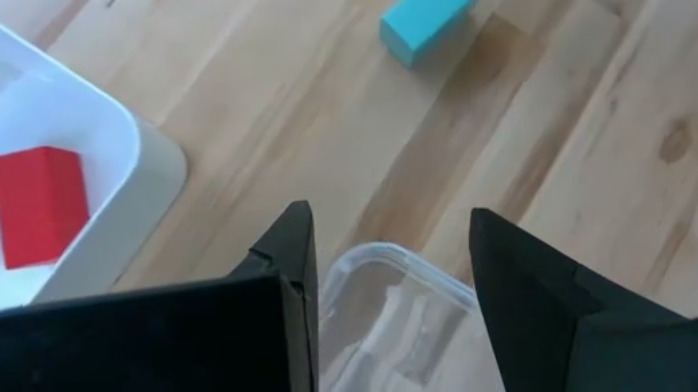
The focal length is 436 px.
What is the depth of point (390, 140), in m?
0.274
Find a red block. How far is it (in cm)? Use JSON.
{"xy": [39, 183], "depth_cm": 22.7}
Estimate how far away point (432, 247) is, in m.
0.266
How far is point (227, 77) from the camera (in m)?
0.272
